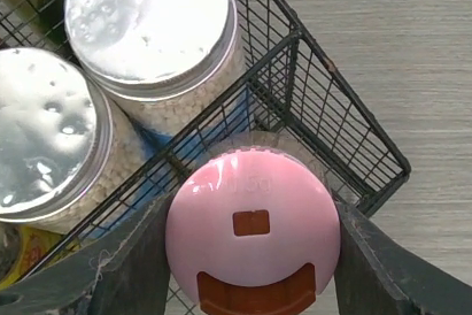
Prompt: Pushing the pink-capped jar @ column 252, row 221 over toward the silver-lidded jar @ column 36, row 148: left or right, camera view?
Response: left

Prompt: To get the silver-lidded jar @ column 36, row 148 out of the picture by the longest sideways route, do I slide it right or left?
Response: right

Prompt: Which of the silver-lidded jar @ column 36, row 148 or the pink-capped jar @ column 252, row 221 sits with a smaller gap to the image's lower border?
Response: the pink-capped jar

